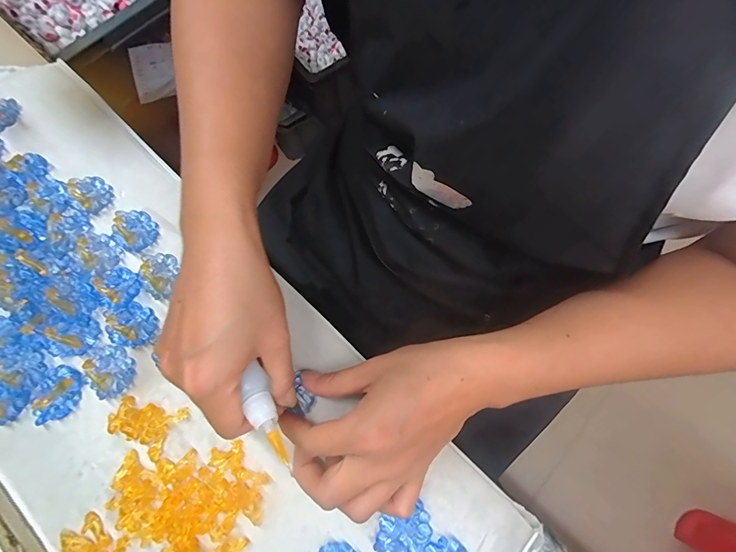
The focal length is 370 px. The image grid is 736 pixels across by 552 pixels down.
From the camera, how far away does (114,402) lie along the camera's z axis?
25.2 cm

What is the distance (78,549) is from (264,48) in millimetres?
324

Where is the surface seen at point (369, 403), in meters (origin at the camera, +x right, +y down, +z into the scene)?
(0.001, 0.069, 0.200)

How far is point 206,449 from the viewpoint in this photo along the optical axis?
243 mm

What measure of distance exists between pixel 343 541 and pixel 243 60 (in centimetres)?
29.3

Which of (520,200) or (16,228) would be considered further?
(16,228)

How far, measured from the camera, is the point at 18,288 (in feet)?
0.840

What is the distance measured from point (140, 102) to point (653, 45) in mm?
730

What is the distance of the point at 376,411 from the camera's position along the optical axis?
0.195 m

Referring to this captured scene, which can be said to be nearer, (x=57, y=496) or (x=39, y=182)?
(x=57, y=496)

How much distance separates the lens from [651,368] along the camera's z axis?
0.221 m

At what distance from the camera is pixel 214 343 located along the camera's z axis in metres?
0.177

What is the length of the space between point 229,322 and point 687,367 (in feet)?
0.874

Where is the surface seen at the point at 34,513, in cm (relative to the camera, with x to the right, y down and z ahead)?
(-20.7, 14.8, 22.8)

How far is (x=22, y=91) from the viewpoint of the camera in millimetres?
330

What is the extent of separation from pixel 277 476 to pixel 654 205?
256 mm

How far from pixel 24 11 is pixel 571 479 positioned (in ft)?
5.148

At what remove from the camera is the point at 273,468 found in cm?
23.7

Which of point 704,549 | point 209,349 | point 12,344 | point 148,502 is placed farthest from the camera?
point 704,549

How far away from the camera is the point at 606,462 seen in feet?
3.341

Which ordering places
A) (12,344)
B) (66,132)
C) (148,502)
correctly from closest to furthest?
(148,502), (12,344), (66,132)

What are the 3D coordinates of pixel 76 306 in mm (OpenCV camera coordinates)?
(-205, 21, 259)

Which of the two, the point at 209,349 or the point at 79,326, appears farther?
the point at 79,326
